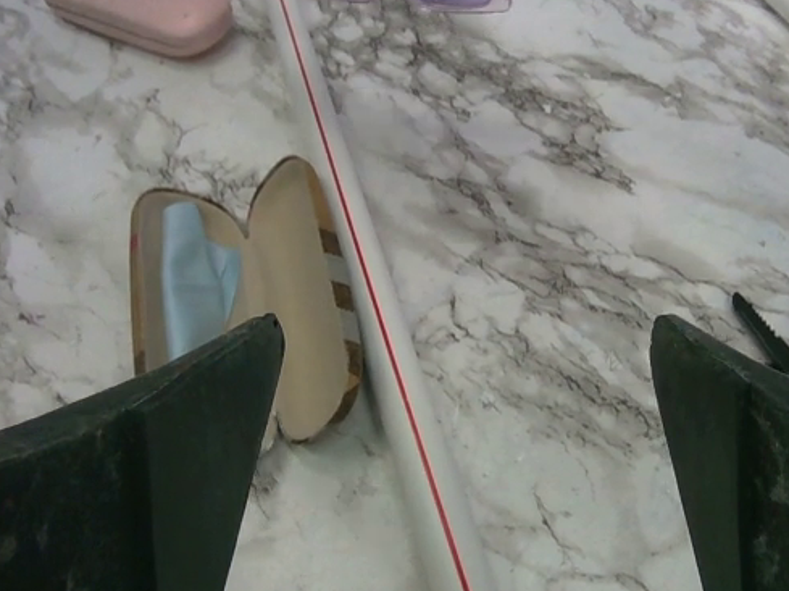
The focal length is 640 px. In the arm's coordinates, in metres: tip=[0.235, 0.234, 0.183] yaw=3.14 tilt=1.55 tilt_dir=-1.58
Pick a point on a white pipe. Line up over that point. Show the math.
White pipe: pixel (452, 554)
Going straight down, the gripper lands at: (470, 515)
Error right in the picture ≈ -0.007 m
Error up in the picture ≈ -0.016 m
Picture right, in the arm's axes = (cos(yaw), sin(yaw)) = (cos(3.14), sin(3.14)) = (-1.000, 0.002)
Picture up, in the arm's axes = (-sin(yaw), cos(yaw)) = (-0.002, -1.000)
Move = error right × picture right + error up × picture up = -0.007 × (-1.000, 0.002) + (-0.016) × (-0.002, -1.000) = (0.007, 0.016) m
New position = tip + move = (0.235, 0.234) + (0.007, 0.016) = (0.242, 0.250) m
Length of the move = √(0.007² + 0.016²) = 0.017 m
Already lined up (within 0.02 m)? 0.017 < 0.02, so yes
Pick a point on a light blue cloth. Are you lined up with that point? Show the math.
Light blue cloth: pixel (200, 268)
Going straight down, the gripper lands at: (470, 515)
Error right in the picture ≈ -0.143 m
Error up in the picture ≈ 0.124 m
Picture right, in the arm's axes = (cos(yaw), sin(yaw)) = (cos(3.14), sin(3.14)) = (-1.000, 0.002)
Picture up, in the arm's axes = (-sin(yaw), cos(yaw)) = (-0.002, -1.000)
Move = error right × picture right + error up × picture up = -0.143 × (-1.000, 0.002) + 0.124 × (-0.002, -1.000) = (0.143, -0.124) m
New position = tip + move = (0.235, 0.234) + (0.143, -0.124) = (0.378, 0.110) m
Length of the move = √(0.143² + (-0.124)²) = 0.189 m
Lined up (within 0.02 m)? 0.189 ≥ 0.02, so no
